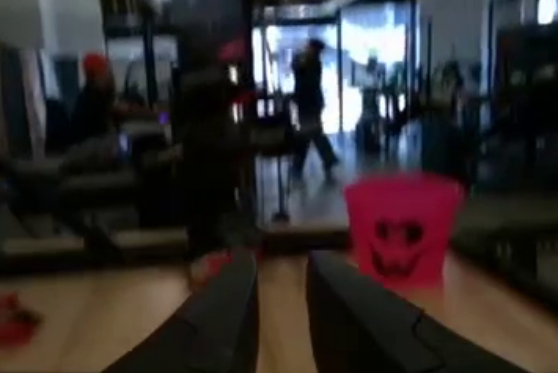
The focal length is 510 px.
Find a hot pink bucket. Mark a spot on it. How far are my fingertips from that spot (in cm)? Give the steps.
Where the fingertips would meet: at (287, 272), depth ≈ 10.9 cm
Hot pink bucket: at (401, 205), depth ≈ 61.4 cm
Forward = object depth − fingertip depth = 61.4 − 10.9 = 50.5 cm
Right of the fingertips ≈ 18.6 cm
Down from the fingertips ≈ 0.6 cm
Total distance = √(forward² + right² + down²) = √(50.5² + 18.6² + 0.6²) = 53.8 cm
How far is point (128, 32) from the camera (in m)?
4.602
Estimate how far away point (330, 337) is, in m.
0.086
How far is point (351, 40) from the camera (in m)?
4.909
